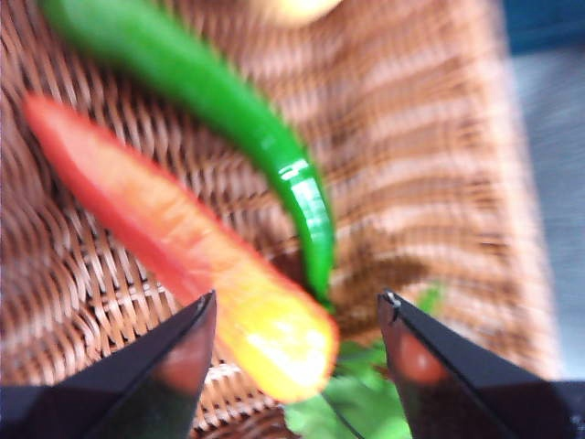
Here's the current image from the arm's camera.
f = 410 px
between the spot at (327, 112) and the carrot at (173, 229) which is further from camera

The spot at (327, 112).

What depth does the camera see the long green pepper at (246, 127) at? [inches] Roughly is fine.

6 inches.

I need to know: is the spot at (493, 61) over 3 inches from the camera? Answer yes or no.

Yes.

